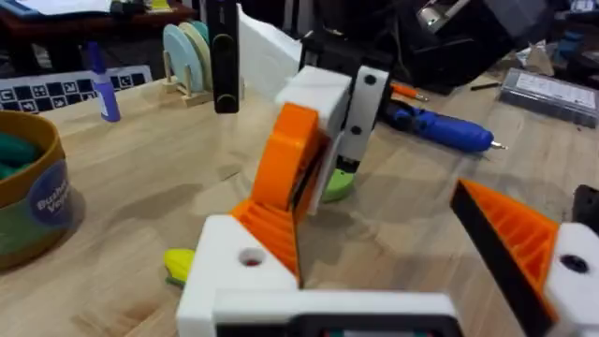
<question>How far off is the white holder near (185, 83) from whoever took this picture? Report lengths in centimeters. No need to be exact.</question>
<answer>approx. 60 cm</answer>
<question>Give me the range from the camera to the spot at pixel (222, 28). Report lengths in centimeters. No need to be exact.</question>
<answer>approx. 31 cm</answer>
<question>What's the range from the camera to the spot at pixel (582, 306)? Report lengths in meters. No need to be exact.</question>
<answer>approx. 0.10 m</answer>
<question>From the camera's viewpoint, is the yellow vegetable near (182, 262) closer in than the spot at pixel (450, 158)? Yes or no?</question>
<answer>yes</answer>
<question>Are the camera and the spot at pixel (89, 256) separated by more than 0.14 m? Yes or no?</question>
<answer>yes</answer>
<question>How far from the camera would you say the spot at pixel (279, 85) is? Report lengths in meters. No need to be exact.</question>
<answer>approx. 0.28 m</answer>
